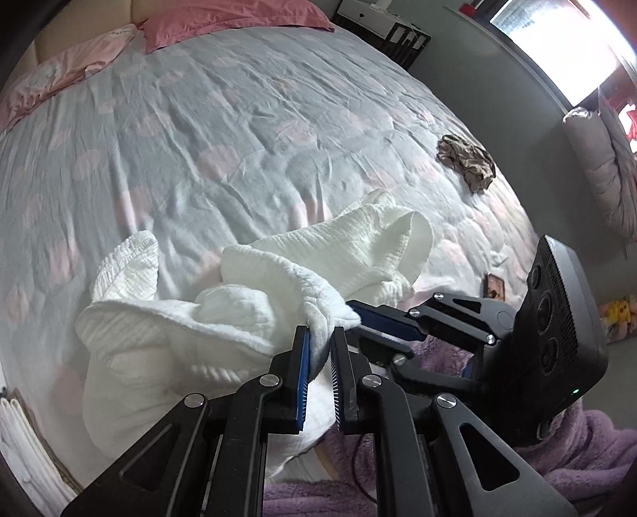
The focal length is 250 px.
camera range to point <327, 381> = 0.234 metres.
depth to point <146, 109> = 0.317 metres.
sensor-to-point <243, 222> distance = 0.312 metres.
farther one between point <359, 218> and point <305, 197> = Point <305, 197>.
point <197, 184> z-depth = 0.310 metres.
Distance (point <146, 109>, point <305, 197>) = 0.389 metres.
distance from camera to point <340, 217> = 0.294 metres.
true distance point <243, 222> to point <327, 381> = 0.224 metres.
